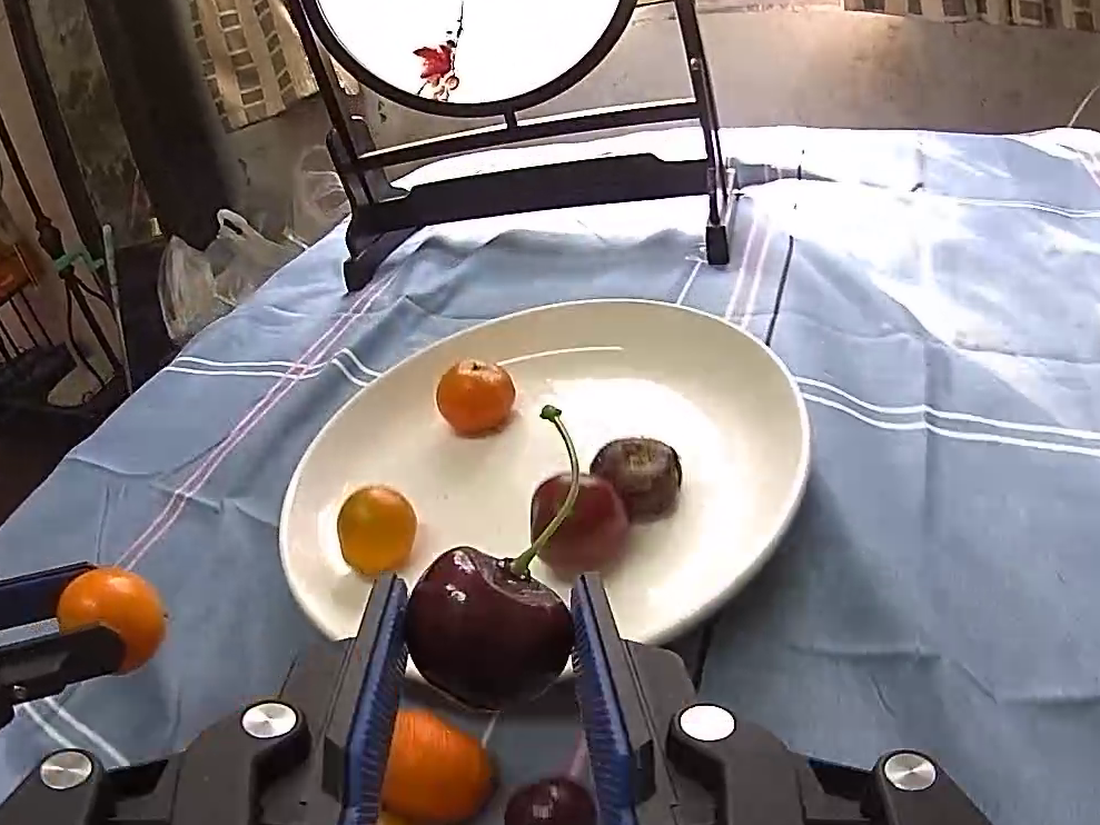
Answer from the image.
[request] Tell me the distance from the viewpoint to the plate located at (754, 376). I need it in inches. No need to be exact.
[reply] The camera is 13 in from the plate located at (754, 376).
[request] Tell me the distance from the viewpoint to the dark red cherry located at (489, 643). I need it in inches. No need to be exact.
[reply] The camera is 4 in from the dark red cherry located at (489, 643).
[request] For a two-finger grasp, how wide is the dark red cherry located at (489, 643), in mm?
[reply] About 28 mm across.
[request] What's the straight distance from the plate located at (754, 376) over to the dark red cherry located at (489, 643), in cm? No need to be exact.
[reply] I'd say 26 cm.
